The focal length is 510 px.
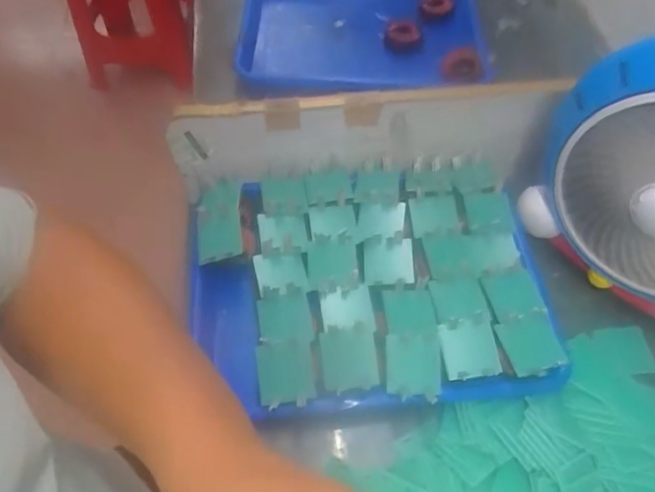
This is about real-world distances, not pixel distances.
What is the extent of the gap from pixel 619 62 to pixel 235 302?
0.387 m

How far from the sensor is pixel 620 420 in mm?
435

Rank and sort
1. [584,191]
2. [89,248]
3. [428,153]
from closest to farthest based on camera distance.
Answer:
1. [89,248]
2. [584,191]
3. [428,153]

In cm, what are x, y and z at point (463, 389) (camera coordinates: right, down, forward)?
(11.3, 11.9, 42.3)

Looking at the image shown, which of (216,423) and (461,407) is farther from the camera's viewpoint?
(461,407)

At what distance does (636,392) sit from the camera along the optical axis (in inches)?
17.98

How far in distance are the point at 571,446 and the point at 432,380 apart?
0.399 ft

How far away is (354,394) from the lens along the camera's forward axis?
1.372 ft

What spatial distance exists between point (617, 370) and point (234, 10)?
29.88 inches

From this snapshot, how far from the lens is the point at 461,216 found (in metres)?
0.504

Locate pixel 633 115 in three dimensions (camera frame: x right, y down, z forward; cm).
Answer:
(24.1, -10.3, 40.3)

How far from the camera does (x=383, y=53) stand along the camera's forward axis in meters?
0.771

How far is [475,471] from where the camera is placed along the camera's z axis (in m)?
0.405

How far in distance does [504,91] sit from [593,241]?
17.0 centimetres

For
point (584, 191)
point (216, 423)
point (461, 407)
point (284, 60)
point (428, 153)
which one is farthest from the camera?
point (284, 60)

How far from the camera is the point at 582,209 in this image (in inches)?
19.01

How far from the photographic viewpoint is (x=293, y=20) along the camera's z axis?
0.786 metres

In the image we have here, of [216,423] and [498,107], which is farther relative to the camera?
[498,107]

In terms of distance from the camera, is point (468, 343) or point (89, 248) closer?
point (89, 248)

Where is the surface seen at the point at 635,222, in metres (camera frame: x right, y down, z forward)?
(0.263, -0.020, 0.436)

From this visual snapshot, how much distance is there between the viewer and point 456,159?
0.541m

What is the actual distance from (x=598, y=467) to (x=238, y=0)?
2.612 ft

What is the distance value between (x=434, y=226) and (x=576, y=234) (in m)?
0.142
